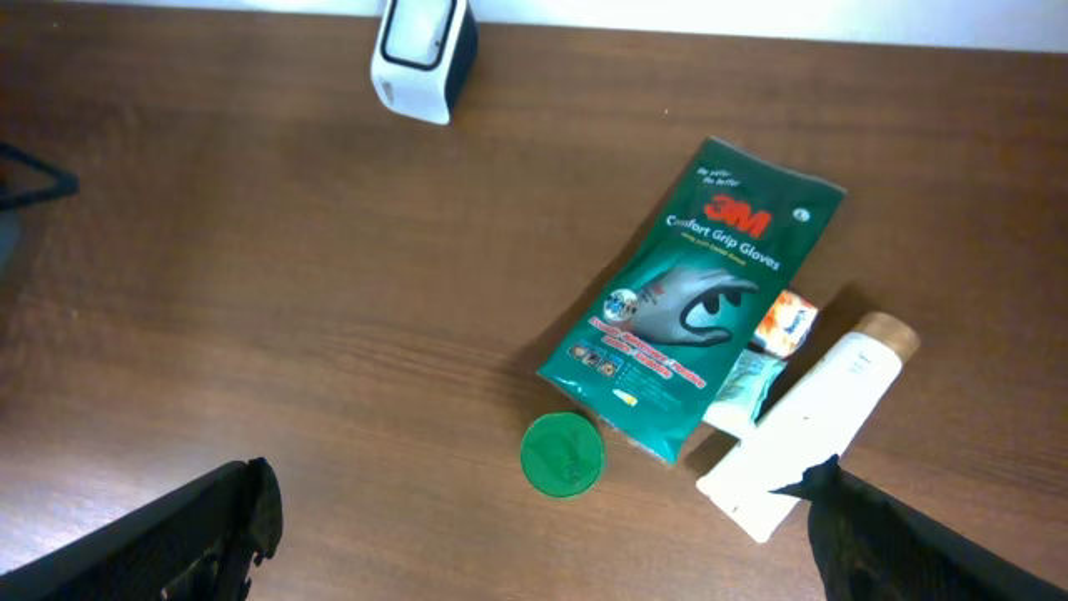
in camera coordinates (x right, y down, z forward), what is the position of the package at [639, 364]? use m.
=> 0.094, 0.056, 0.461
